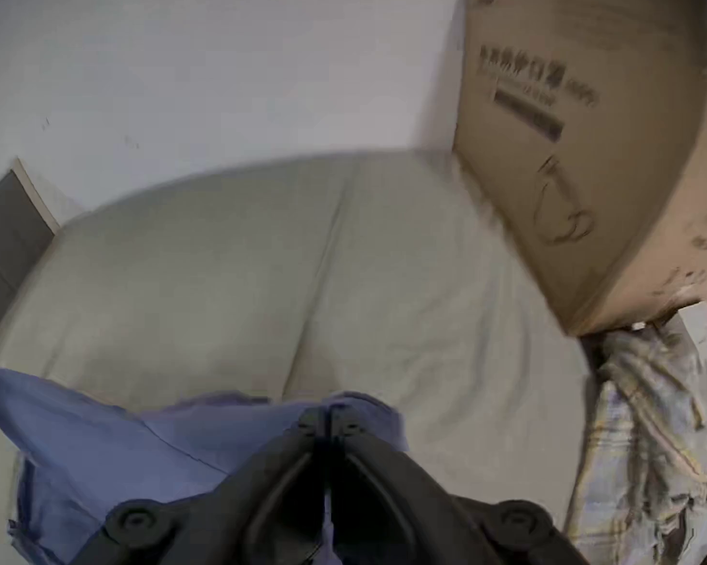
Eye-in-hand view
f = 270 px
Input: Identify the one closer to the camera: the spot at pixel [396, 269] or the spot at pixel [299, 370].
Output: The spot at pixel [299, 370]
Input: farther from camera: the spot at pixel [300, 92] than the spot at pixel [307, 294]? Yes or no?
Output: Yes
Input: Which is farther out, the spot at pixel [414, 172] or the spot at pixel [520, 170]?
Output: The spot at pixel [414, 172]
Input: what is distance of the spot at pixel [249, 326] to the camera
Output: 34.1 centimeters
Input: Not the pixel distance, the real one: how far is the spot at pixel [300, 92] from the spot at pixel [414, 172]?
Output: 34.6 centimeters
